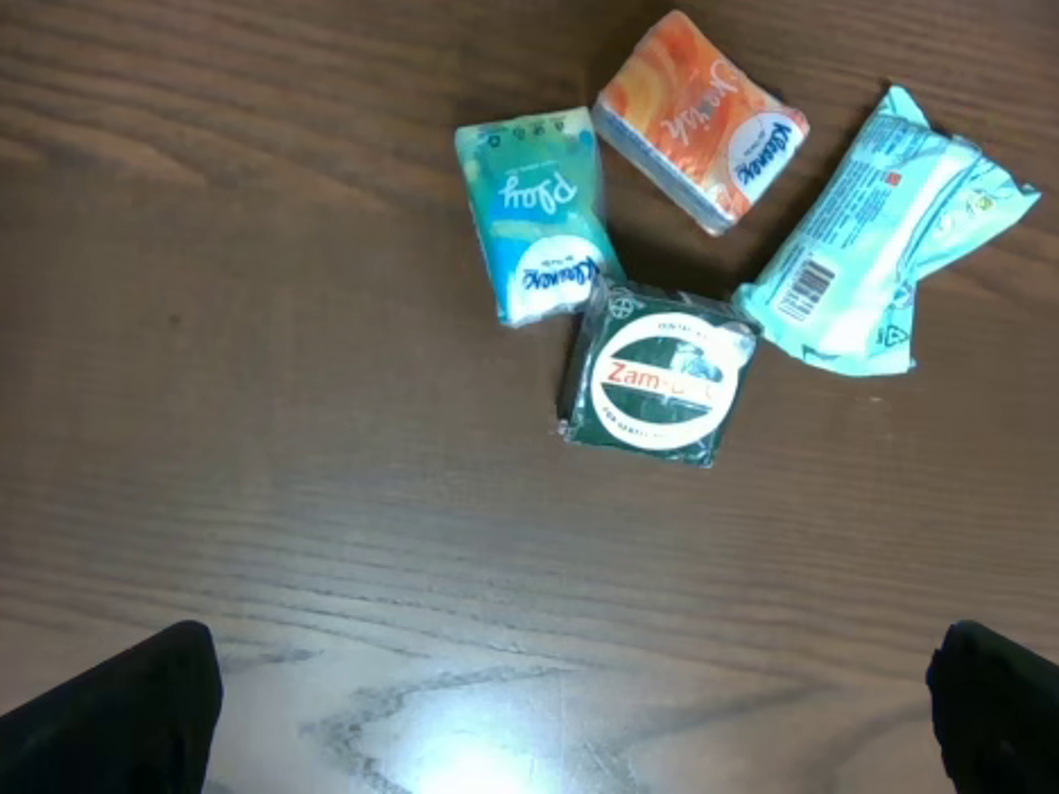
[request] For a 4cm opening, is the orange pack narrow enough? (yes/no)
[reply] No.
